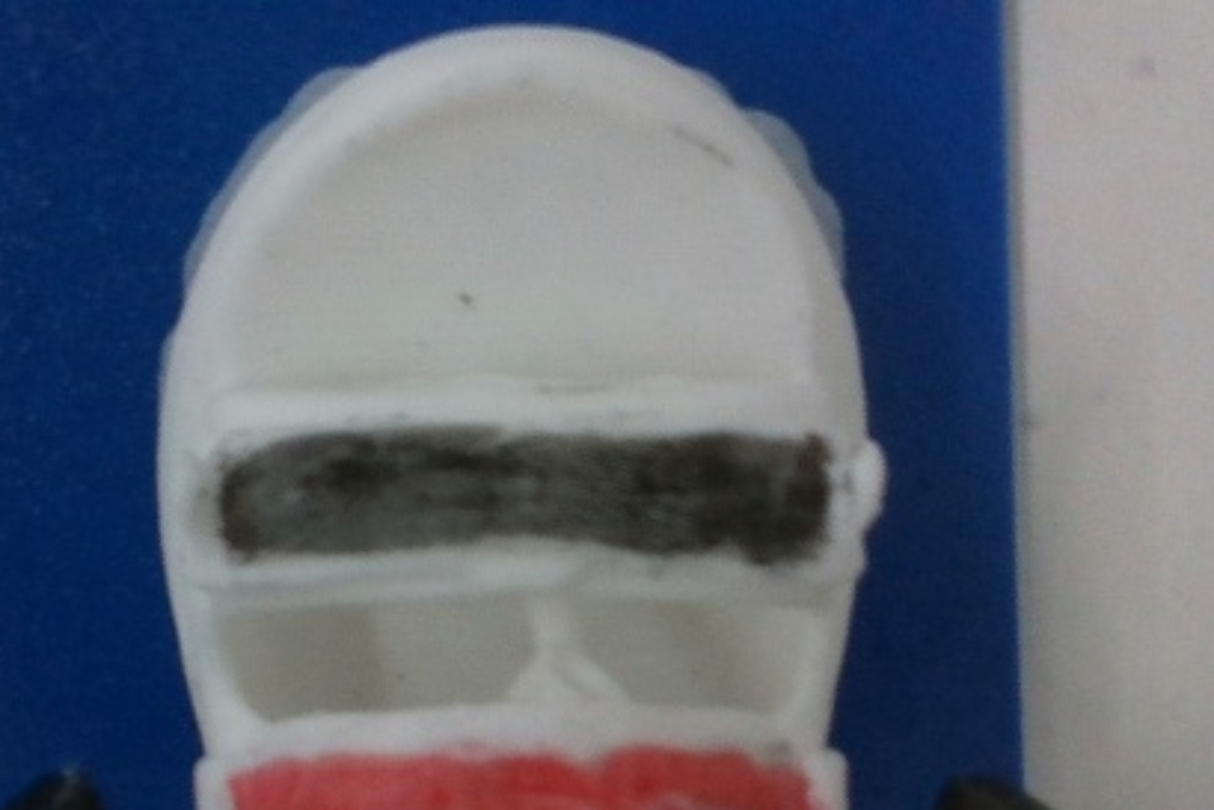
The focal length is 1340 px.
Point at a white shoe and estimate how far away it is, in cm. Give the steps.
Pixel: (526, 470)
Edges: (164, 548), (862, 548)
Apparent size = 862 - 164 = 698 px
True size ≈ 5.1 cm
Distance = focal length × true size / apparent size = 1340 × 5.1 / 698 = 9.8 cm
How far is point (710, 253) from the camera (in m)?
0.098
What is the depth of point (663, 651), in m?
0.099
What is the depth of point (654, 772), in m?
0.093
